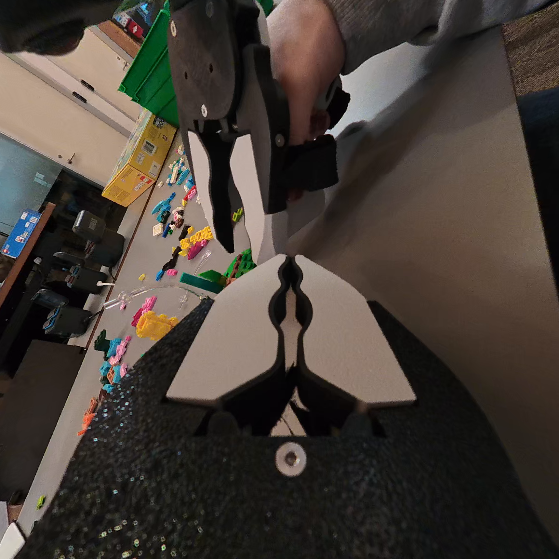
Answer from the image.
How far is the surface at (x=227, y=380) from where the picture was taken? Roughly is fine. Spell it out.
seven centimetres

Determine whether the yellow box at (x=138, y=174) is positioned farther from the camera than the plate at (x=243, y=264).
yes

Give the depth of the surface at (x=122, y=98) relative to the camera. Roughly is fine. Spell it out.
three hundred ninety-seven centimetres

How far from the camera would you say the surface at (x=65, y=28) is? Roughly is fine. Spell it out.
ten centimetres

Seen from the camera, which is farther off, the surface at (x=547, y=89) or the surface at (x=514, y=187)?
the surface at (x=547, y=89)

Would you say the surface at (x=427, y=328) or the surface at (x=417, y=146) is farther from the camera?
the surface at (x=417, y=146)

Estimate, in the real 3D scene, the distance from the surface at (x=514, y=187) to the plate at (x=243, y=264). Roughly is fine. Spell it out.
sixteen centimetres

